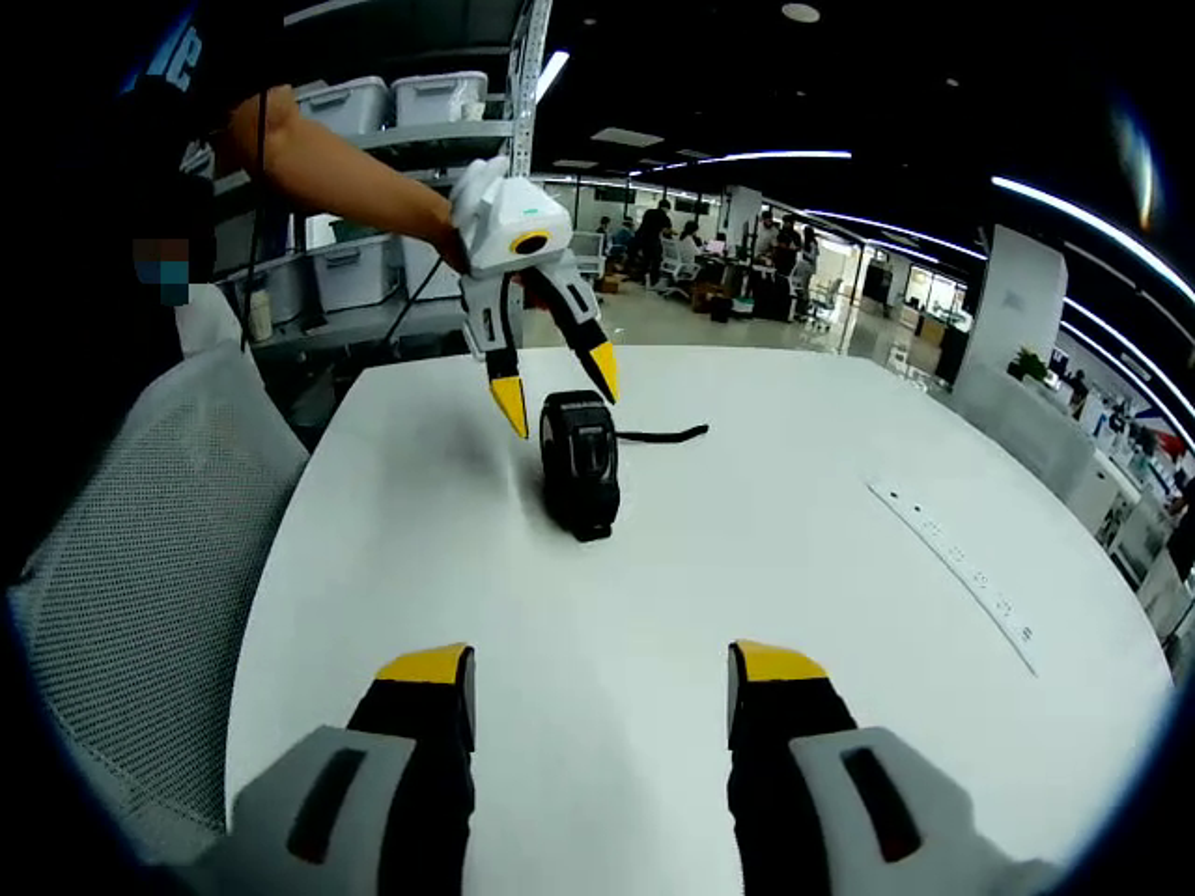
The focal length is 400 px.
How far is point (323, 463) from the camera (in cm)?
33.0
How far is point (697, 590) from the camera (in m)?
0.25
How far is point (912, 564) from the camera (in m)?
0.27
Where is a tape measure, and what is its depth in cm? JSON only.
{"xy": [579, 439], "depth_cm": 26.2}
